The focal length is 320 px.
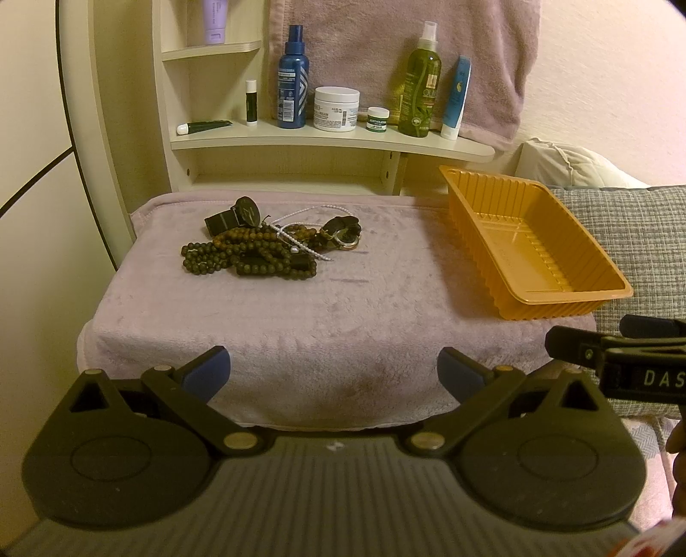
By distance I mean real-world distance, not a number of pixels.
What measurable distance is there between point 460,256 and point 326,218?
0.180 meters

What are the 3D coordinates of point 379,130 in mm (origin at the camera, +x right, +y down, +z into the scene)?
(62, -210, 425)

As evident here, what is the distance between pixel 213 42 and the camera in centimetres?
30.9

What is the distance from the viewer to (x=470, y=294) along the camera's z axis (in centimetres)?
33.0

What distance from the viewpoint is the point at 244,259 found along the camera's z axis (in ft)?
1.035

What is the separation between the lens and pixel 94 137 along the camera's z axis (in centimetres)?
37.7

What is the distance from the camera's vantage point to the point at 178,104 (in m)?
0.369

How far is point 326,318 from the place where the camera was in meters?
0.290

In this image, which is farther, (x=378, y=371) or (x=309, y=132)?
(x=309, y=132)

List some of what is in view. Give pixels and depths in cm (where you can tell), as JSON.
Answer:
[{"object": "thin pearl chain", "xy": [305, 248]}, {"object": "black watch", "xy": [240, 214], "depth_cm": 36.3}, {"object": "empty orange plastic tray", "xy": [553, 295], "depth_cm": 26.2}, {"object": "shelf", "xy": [326, 139], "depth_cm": 39.5}, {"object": "pink towel", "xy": [386, 51], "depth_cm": 37.6}, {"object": "pink towel-covered stand", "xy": [300, 334], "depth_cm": 27.3}]

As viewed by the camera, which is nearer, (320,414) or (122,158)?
(320,414)

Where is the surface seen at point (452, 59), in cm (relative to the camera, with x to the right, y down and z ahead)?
(17.8, -32.9, 38.1)

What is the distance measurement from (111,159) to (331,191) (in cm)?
39.5

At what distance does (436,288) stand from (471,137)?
30.1cm

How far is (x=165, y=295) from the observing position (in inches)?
11.35

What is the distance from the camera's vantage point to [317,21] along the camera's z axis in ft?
1.112

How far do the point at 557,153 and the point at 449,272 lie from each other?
0.369 meters

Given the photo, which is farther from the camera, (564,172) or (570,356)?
(564,172)
